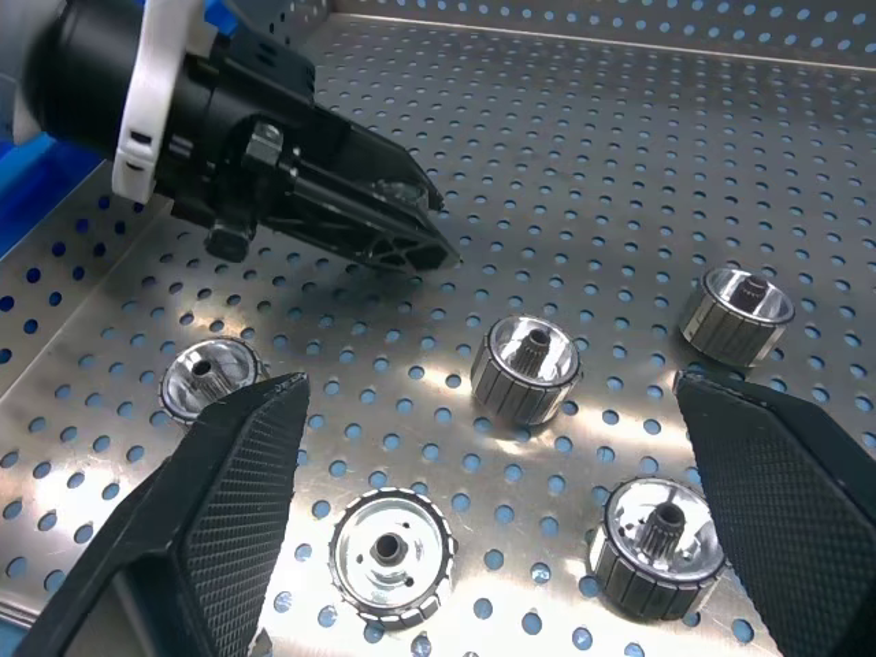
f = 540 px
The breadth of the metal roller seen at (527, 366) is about 1.4 inches.
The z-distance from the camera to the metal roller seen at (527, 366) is 7.7 inches.
